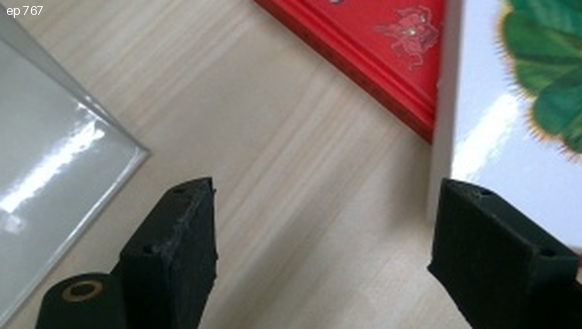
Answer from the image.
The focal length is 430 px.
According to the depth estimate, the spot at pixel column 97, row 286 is 6.6 centimetres from the camera.
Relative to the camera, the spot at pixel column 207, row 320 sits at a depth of 14.7 centimetres.
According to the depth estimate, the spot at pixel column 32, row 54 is 16.0 centimetres from the camera.
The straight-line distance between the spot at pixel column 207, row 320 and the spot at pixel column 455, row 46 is 13.4 centimetres.
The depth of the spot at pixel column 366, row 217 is 16.2 centimetres.
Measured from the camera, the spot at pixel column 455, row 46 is 16.1 centimetres away.
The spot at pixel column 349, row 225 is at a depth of 16.1 centimetres.
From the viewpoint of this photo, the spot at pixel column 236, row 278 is 15.2 centimetres away.
